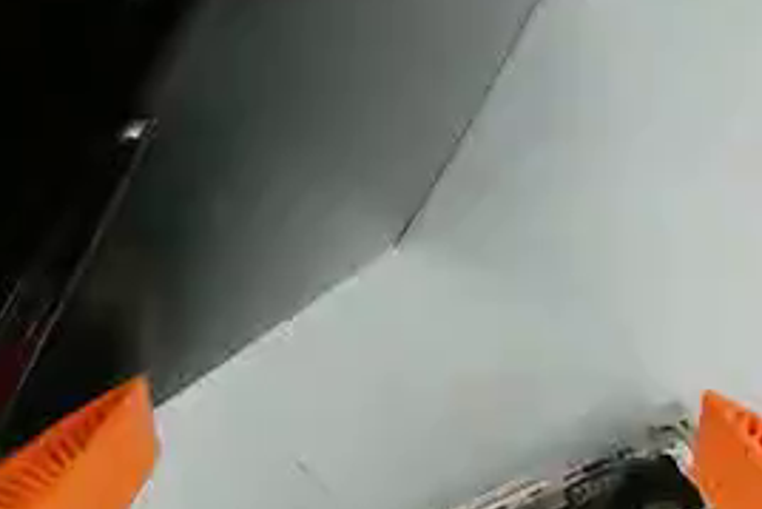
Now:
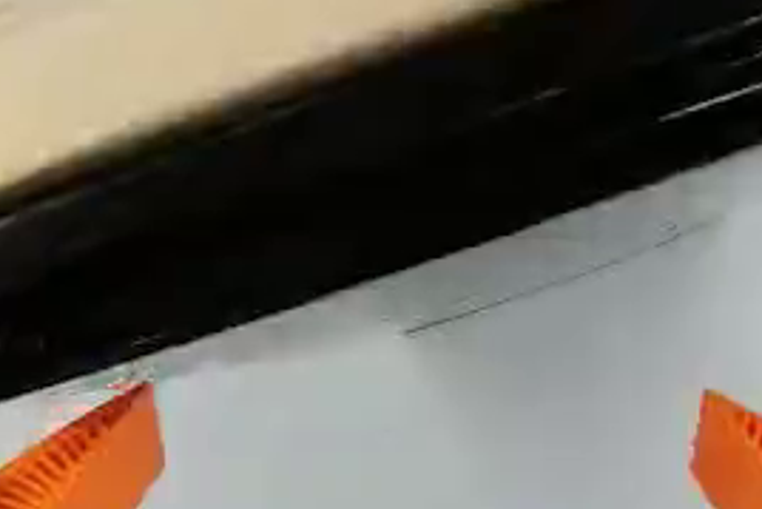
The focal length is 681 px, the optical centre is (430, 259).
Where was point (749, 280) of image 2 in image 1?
out of view
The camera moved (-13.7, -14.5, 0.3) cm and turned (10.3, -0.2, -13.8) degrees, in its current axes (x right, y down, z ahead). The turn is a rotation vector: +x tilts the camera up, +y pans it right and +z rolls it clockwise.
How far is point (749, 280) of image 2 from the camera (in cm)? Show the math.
Same point in image 1: out of view, so can't triangulate
Depth by eye ≈ 88.6 cm
